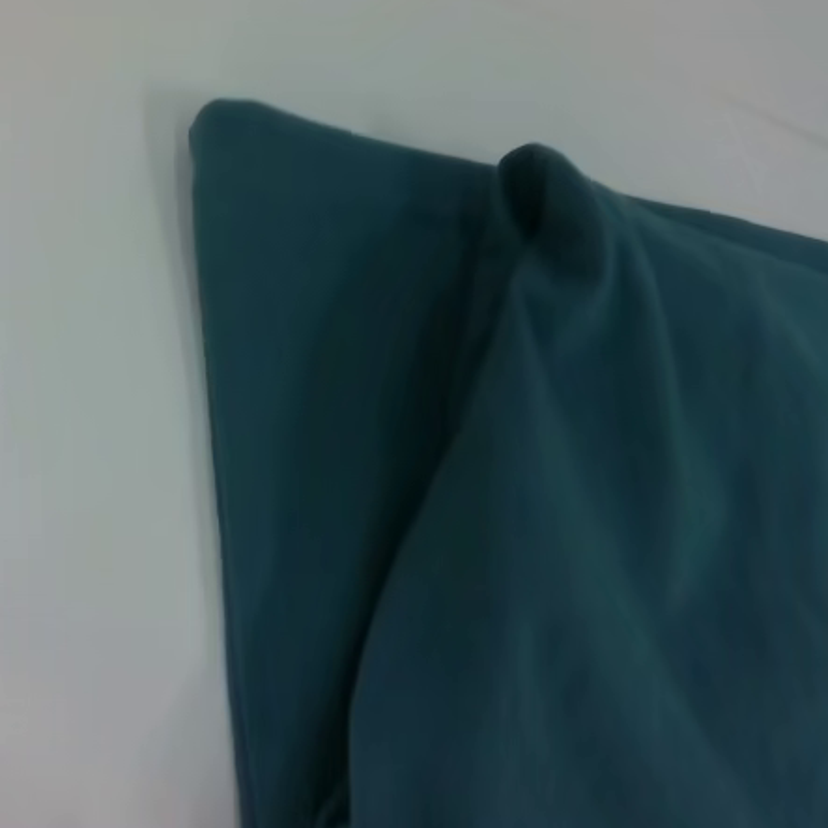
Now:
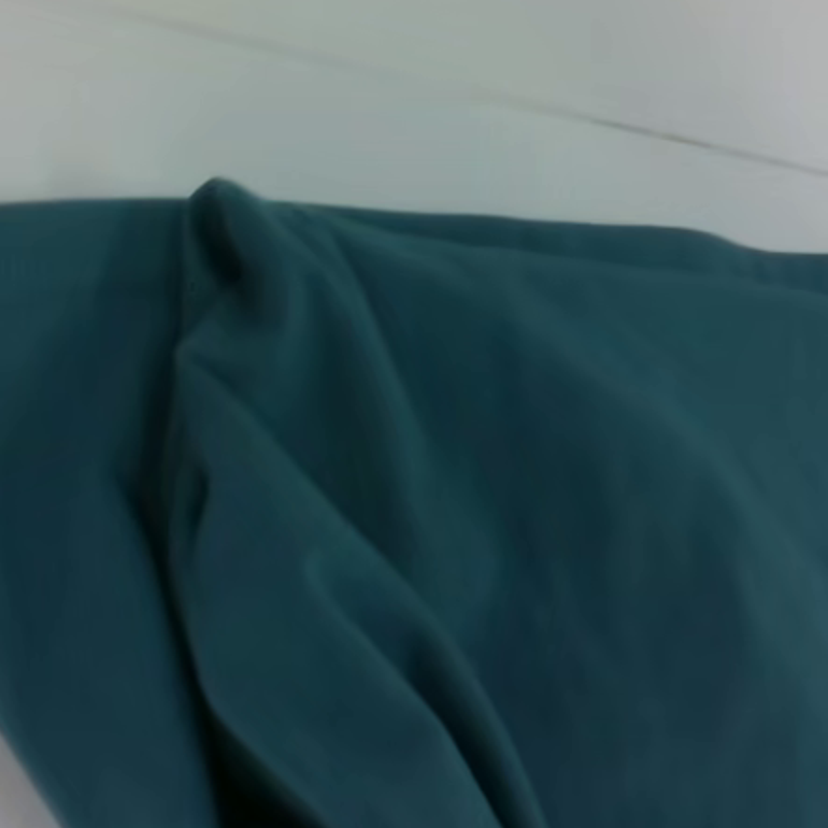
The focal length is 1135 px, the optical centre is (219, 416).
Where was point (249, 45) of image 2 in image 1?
[540, 6]
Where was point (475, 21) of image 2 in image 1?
[726, 23]
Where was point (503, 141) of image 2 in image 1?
[740, 133]
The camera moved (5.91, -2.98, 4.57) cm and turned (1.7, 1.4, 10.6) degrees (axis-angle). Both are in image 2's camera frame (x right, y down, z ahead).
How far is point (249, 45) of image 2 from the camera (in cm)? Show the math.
In image 1: (540, 6)
Lens distortion: small
With the camera's turn undone = (540, 6) rotated by (-1.7, -1.4, -10.6) degrees = (431, -3)
Parallax in x = 431 - 249 = 182 px
Pixels from centre = 431 - 219 = 212 px
Depth = (focal length · move right - pixels from centre · move ahead) / parallax = (1135 · 5.91 - 212 · 4.57) / 182 = (6707.85 - 968.84) / 182 = 5739.01 / 182 = 31.5 cm
